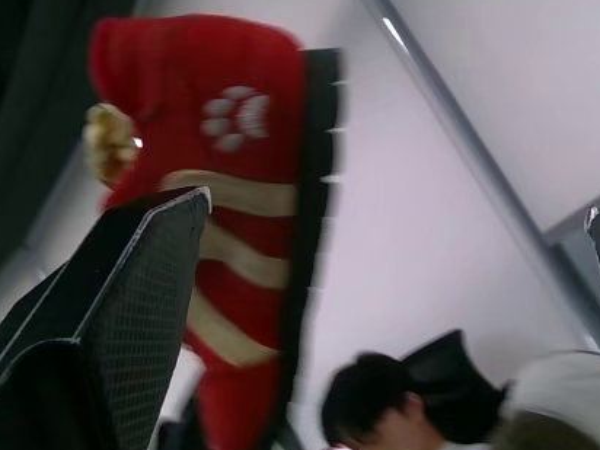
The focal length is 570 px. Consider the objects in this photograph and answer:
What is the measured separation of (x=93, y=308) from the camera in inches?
2.65

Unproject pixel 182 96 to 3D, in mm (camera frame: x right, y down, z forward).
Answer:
(-32, -36, 161)

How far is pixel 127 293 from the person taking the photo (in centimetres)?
7.4

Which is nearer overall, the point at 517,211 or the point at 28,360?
the point at 28,360

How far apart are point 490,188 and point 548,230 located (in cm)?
13.3

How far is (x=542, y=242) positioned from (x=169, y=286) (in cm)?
100.5

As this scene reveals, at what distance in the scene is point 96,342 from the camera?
0.07 metres

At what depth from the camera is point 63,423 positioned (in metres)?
0.07

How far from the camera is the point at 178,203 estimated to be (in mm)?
96

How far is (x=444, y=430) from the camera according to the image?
907 millimetres

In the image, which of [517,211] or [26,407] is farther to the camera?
[517,211]

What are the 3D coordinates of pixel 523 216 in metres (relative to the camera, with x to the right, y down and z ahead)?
(0.408, -0.014, 1.007)

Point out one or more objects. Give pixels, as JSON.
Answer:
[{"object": "red shoe", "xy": [210, 206]}]

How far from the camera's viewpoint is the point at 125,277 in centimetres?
7.4

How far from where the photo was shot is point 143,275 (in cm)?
7.9

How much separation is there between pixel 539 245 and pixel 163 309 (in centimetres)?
100.7

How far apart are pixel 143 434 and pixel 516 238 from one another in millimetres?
1024
